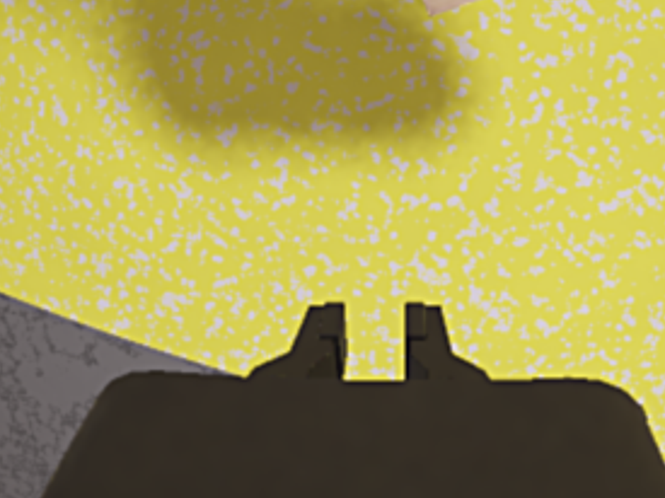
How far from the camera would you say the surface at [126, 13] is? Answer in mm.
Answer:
237 millimetres.
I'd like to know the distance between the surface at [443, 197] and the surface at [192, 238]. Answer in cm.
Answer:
About 11.7 centimetres, straight-line.
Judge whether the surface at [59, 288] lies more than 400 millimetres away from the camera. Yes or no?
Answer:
no
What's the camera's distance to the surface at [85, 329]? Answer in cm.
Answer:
113.5 centimetres.
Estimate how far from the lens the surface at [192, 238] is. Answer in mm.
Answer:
Approximately 280 millimetres.
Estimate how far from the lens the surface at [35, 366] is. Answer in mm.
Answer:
1207 millimetres from the camera.
